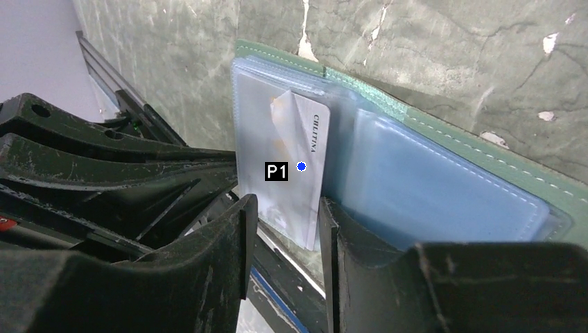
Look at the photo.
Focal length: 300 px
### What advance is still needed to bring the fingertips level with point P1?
7 mm

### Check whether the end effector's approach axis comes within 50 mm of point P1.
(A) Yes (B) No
A

